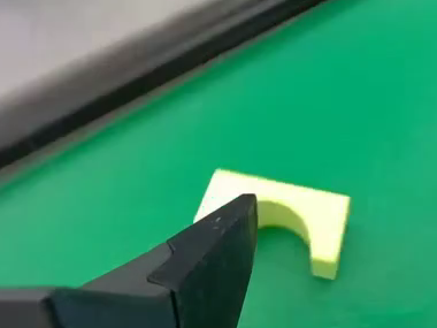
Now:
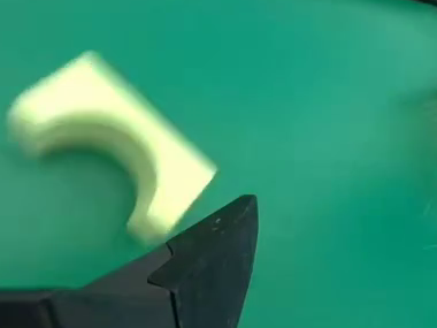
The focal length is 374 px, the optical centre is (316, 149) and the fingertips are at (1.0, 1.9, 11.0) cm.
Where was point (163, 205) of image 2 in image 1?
[320, 244]
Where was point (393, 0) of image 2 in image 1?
out of view
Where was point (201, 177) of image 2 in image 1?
[337, 208]
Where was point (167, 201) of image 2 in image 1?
[321, 240]
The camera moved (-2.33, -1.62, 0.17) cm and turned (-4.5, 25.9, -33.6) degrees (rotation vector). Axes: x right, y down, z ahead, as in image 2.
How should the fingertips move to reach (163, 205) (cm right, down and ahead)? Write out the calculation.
Match in image 1: (320, 244)
Lens distortion: small
Without the rotation = (320, 244) rotated by (4.5, -25.9, 33.6) degrees = (97, 157)
Disparity in x = 97 - 163 = -66 px
Pixels from centre = 97 - 316 = -219 px
Depth = (focal length × move right - pixels from centre × move ahead) / disparity = (374 × (-2.33) - (-219) × 0.17) / (-66) = (-871.42 - (-37.23)) / (-66) = -834.19 / (-66) = 12.6 cm
Right of the camera = (x - centre x) × depth / focal length = (163 - 316) × 12.6 / 374 = -5.2 cm
Down from the camera = (y - centre y) × depth / focal length = (205 - 149) × 12.6 / 374 = 1.9 cm
Offset = (right, down, depth) - fingertips = (-5.2, 1.9, 12.6) - (1.0, 1.9, 11.0) = (-6.2, 0.0, 1.6) cm
Between the fingers? no
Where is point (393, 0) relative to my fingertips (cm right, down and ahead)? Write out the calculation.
Match in image 1: out of view, so can't triangulate
Estimated depth ≈ 30.2 cm
Right of the camera = (x - centre x) × depth / focal length = (393 - 316) × 30.2 / 374 = 6.2 cm
Down from the camera = (y - centre y) × depth / focal length = (0 - 149) × 30.2 / 374 = -12.0 cm
Offset = (right, down, depth) - fingertips = (6.2, -12.0, 30.2) - (1.0, 1.9, 11.0) = (5.2, -13.9, 19.2) cm
Between the fingers? no
